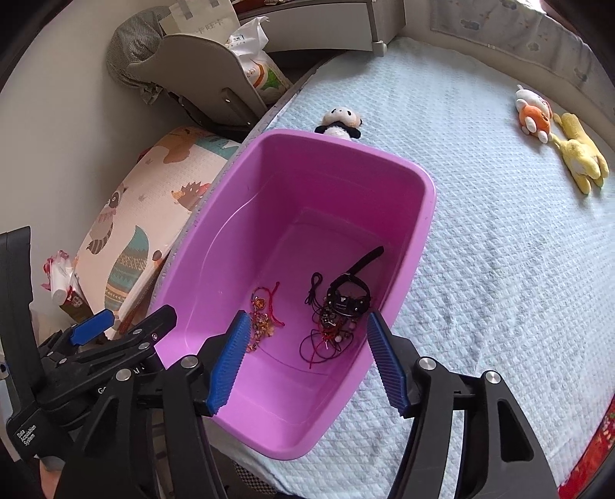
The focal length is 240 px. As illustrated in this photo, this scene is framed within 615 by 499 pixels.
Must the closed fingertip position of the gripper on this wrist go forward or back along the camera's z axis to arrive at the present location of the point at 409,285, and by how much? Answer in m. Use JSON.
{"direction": "forward", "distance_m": 0.075}

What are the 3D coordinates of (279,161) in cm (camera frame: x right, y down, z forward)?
(-4.4, -15.1, 33.1)

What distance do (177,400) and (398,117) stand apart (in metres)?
0.629

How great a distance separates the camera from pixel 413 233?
21.3cm

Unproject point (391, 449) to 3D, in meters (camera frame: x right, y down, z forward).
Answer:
(0.144, 0.325, 0.294)

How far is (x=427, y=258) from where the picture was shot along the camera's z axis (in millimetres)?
375

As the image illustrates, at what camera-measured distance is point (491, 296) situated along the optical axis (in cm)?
32.1

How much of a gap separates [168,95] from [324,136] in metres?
0.991

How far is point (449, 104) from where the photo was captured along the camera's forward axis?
0.451m

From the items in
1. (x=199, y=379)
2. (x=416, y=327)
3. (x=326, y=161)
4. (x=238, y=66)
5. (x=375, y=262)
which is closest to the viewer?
(x=199, y=379)

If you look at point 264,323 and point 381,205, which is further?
point 264,323

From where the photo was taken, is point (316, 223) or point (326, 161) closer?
point (326, 161)

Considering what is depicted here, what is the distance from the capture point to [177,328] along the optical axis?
0.295m

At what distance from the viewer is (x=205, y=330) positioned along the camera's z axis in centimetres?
35.3

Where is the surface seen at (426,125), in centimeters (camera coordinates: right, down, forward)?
(28.3, -32.8, 44.6)

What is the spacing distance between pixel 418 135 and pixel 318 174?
305 mm

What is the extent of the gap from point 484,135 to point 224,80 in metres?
0.718

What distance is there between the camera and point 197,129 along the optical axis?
0.710 meters

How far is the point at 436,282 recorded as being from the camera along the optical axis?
14.19 inches

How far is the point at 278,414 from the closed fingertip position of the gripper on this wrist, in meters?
0.206

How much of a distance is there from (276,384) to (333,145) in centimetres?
38.5

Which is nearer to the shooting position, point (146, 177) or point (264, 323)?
point (264, 323)

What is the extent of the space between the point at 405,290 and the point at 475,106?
2.119ft

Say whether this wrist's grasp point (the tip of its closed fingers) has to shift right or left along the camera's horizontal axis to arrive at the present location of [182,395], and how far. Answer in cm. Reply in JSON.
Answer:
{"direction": "left", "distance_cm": 4.4}

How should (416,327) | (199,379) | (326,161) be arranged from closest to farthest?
(199,379) → (326,161) → (416,327)

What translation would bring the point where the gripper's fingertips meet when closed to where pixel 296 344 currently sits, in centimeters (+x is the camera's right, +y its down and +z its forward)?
(-2.1, 10.6, 26.1)

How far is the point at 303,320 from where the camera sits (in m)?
0.398
